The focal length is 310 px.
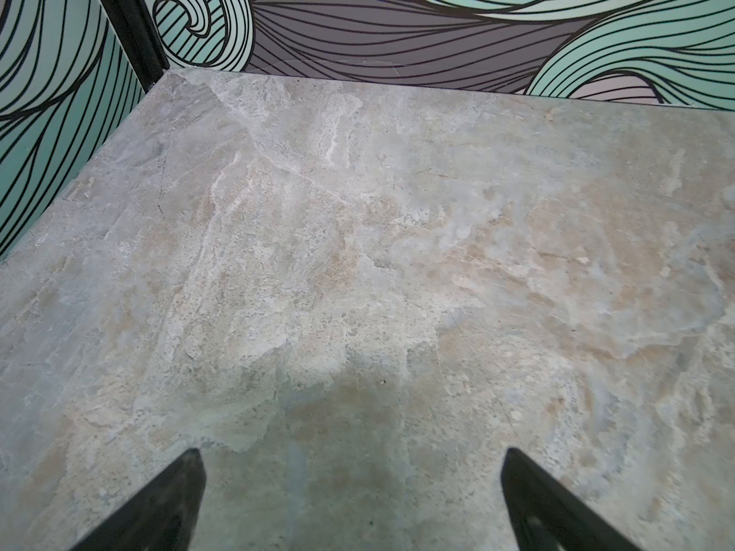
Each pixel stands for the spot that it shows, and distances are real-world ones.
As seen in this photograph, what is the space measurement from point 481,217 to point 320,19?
27.8 centimetres

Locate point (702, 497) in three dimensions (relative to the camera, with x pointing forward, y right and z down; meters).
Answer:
(0.149, 0.155, 0.097)

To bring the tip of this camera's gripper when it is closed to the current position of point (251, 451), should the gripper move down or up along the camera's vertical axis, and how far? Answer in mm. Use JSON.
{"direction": "down", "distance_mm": 26}

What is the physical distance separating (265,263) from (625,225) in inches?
10.63

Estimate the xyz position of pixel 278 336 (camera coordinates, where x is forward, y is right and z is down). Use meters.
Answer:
(0.178, -0.053, 0.034)

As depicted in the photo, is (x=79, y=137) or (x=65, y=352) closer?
(x=65, y=352)

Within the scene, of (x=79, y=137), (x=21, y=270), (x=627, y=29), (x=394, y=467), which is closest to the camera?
(x=394, y=467)

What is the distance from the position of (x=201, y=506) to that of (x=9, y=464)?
95 mm

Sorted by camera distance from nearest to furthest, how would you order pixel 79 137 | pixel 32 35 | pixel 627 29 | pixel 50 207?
pixel 50 207 < pixel 32 35 < pixel 79 137 < pixel 627 29

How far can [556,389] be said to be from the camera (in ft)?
0.565

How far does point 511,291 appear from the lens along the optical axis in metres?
0.206

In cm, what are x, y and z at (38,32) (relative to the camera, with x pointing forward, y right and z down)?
(25.4, -28.0, -19.3)

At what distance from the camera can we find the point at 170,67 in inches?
14.88

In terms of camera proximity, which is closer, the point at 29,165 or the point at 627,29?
the point at 29,165

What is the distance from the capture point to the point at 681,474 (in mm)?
154

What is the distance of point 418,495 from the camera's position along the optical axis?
14.0 centimetres

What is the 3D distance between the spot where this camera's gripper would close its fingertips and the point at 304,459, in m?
0.065

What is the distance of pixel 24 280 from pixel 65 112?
18.1 centimetres

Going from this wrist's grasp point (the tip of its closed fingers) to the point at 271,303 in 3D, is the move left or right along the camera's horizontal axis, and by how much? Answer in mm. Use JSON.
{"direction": "left", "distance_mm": 55}

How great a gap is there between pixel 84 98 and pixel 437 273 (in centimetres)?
37.5

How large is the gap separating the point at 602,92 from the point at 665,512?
40.6 centimetres

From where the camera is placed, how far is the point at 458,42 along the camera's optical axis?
0.352 meters

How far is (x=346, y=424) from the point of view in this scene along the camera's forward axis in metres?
0.155

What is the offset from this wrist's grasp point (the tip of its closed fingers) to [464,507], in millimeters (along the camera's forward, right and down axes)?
(46, 49, 44)

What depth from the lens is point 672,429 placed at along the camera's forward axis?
0.542ft

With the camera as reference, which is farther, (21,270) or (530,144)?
(530,144)

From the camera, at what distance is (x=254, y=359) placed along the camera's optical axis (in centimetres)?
16.9
